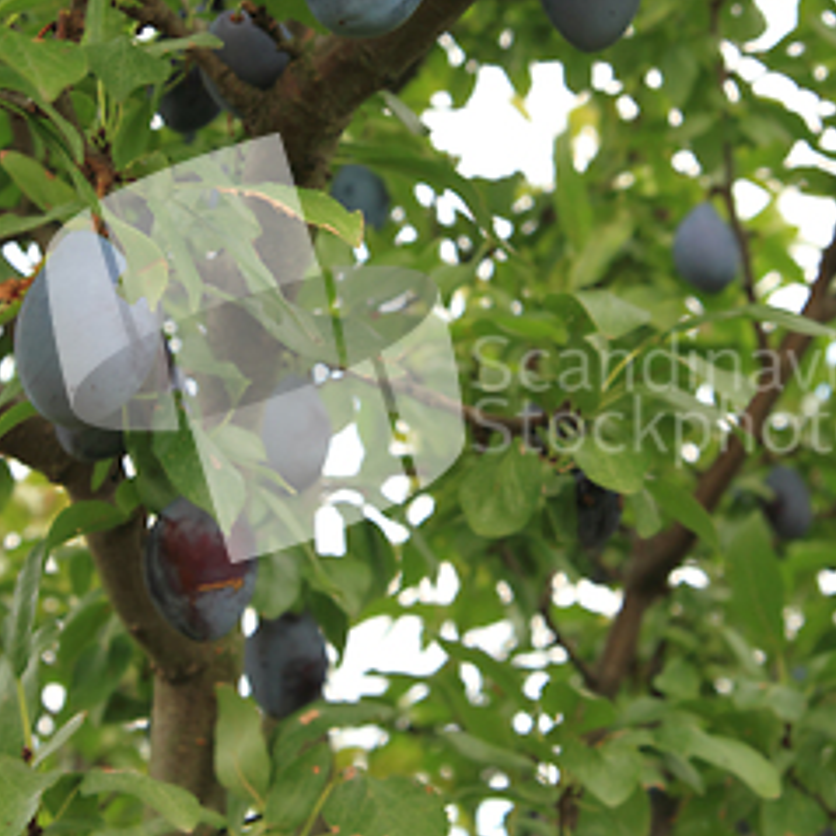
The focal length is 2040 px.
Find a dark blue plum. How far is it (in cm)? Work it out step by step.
Position in the image: (82, 337)
Endpoints: (82, 232), (82, 424)
Apparent span = 424 - 232 = 192 px
Real span ≈ 4.6 cm
Depth = focal length · real span / apparent span = 2040 · 4.6 / 192 = 48.9 cm
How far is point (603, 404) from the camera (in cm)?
64.4
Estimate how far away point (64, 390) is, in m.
0.494
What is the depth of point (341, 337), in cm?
61.6
